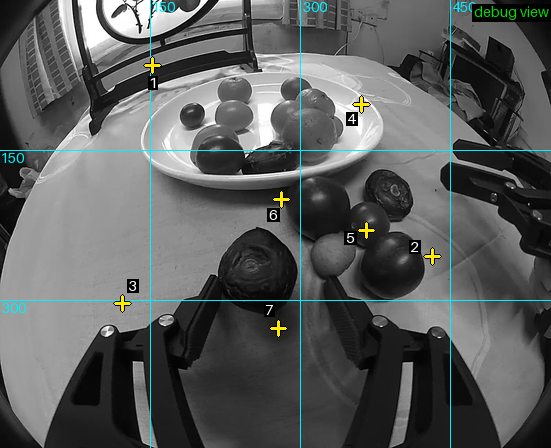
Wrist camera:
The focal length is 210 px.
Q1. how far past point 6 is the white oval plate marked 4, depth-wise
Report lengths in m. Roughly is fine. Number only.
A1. 0.05

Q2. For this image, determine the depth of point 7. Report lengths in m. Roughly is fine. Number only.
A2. 0.11

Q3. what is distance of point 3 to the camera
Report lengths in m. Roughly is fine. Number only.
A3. 0.11

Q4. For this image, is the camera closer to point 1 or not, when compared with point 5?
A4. nope

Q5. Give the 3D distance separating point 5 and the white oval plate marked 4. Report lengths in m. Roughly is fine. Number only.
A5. 0.18

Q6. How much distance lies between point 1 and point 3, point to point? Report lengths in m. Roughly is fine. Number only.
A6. 1.08

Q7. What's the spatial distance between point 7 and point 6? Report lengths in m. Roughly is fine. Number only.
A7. 0.09

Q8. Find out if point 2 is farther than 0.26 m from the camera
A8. nope

